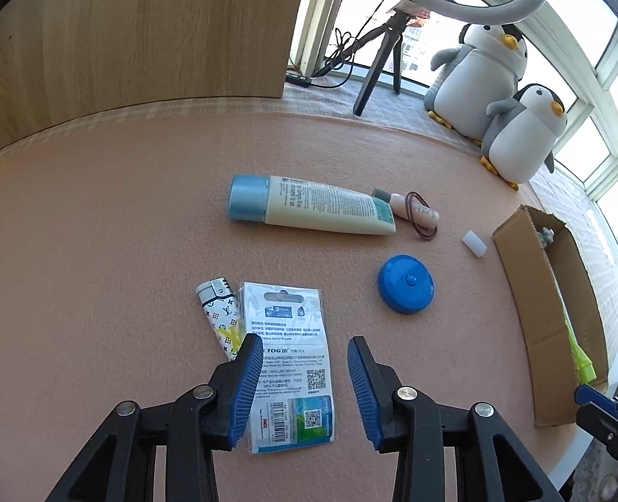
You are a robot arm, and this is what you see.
In camera coordinates, the pale blue cap at [248, 198] has a depth of 7.7 inches.
Looking at the small white cap at [474, 244] and the surface at [256, 118], what sits nearer the lens is the small white cap at [474, 244].
From the camera's viewpoint, the closer of the patterned lighter at [219, 310] and the small pink bottle at [417, 207] is the patterned lighter.
Between the round blue disc at [406, 283] and the flat printed packet at [287, 366], the greater distance from the camera belongs to the round blue disc.
The surface at [254, 209] is at a depth of 7.7 inches.
The depth of the pink felt table at [87, 235] is 6.9 inches.
The distance between the camera and the surface at [437, 86] comes out to 16.2 inches.
The camera's distance to the surface at [422, 98] is greater than its distance to the surface at [241, 470] by 14.3 inches.
